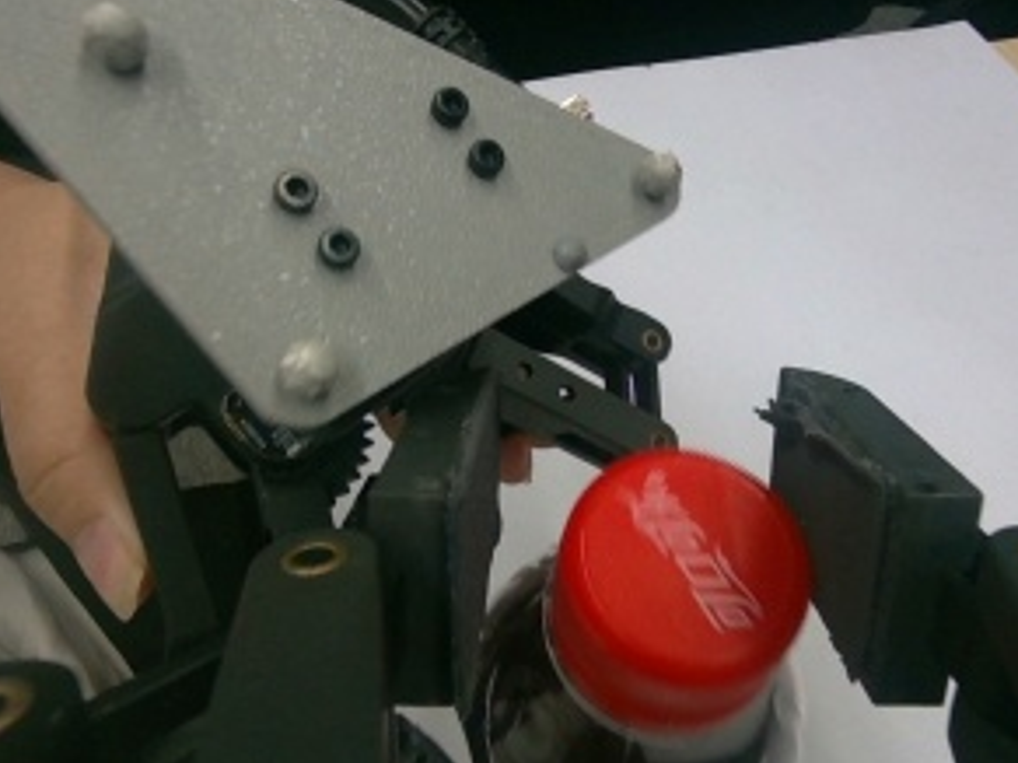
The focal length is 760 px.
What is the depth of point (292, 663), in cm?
6.7
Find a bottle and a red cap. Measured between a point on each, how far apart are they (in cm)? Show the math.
Bottle: pixel (634, 698), depth ≈ 8.5 cm
Red cap: pixel (680, 586), depth ≈ 7.8 cm
Difference across the image ≈ 1.5 cm
Depth difference = 8.5 - 7.8 = 0.7 cm
Straight-line distance = √(difference across the image² + depth difference²) = √(1.5² + 0.7²) = 1.7 cm
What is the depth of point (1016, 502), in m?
0.318
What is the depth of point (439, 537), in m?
0.086
